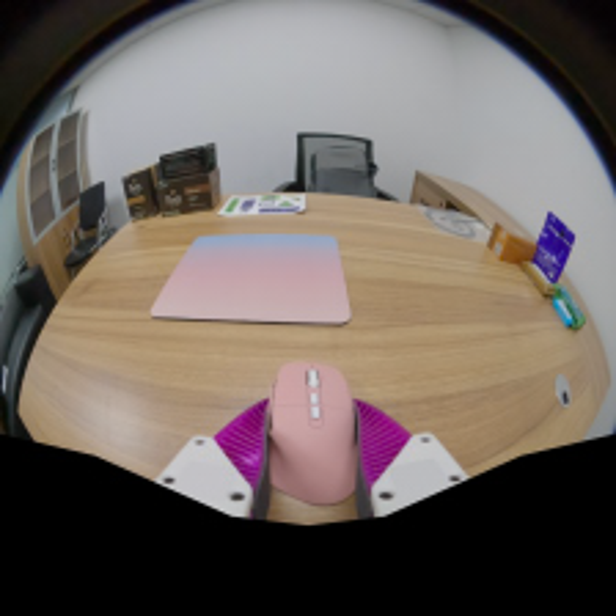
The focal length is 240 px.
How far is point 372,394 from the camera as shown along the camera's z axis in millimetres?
214

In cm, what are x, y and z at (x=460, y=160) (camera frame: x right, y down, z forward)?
(118.9, -114.4, 131.5)

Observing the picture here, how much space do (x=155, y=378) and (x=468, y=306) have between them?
0.43m

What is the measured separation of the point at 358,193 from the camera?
3.533ft

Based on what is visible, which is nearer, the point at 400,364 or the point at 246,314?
the point at 400,364

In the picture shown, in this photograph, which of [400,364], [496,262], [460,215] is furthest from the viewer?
[460,215]

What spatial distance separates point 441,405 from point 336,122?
1719 millimetres

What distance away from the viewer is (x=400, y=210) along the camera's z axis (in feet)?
1.88

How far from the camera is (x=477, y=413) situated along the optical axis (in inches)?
7.43

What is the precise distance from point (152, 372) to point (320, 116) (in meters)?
1.72

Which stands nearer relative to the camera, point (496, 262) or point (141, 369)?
point (141, 369)

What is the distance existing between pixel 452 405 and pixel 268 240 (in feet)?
1.22

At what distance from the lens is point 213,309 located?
28.2cm

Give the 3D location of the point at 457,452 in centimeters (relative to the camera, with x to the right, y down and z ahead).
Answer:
(14.2, 13.8, 16.2)

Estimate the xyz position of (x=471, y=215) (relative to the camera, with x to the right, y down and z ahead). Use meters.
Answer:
(0.628, -0.352, 0.716)

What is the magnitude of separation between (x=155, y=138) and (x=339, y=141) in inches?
56.46

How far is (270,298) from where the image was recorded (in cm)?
30.0

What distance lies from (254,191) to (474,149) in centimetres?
180.5

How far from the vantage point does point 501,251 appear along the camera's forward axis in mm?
424

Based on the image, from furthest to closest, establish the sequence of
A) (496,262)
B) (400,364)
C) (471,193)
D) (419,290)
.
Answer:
(471,193)
(496,262)
(419,290)
(400,364)

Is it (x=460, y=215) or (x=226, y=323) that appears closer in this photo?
(x=226, y=323)

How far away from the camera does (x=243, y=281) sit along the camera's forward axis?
323 mm

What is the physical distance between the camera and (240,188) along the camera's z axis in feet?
5.29
